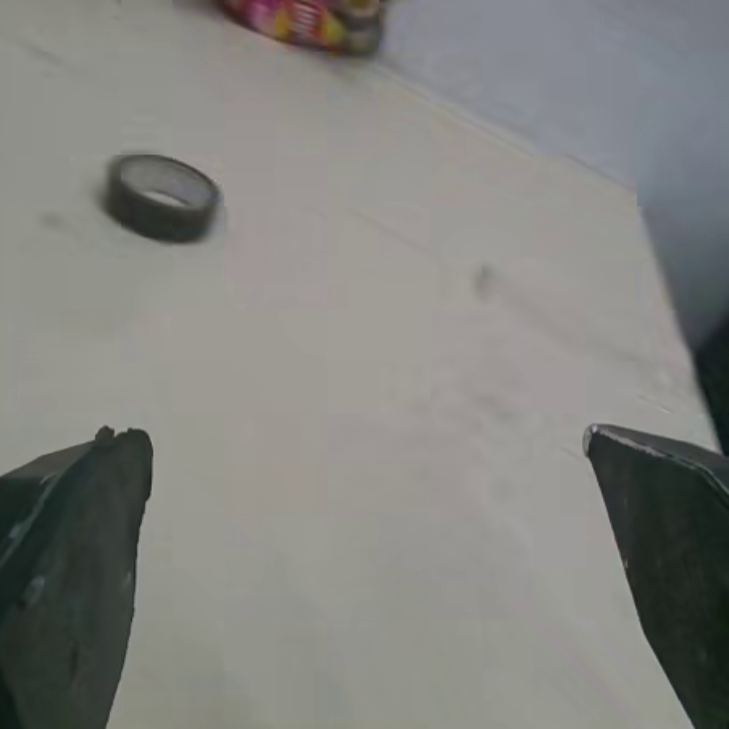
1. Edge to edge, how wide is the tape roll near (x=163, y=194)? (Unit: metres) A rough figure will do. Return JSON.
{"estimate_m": 0.05}
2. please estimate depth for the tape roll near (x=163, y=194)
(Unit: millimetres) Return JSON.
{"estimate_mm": 296}
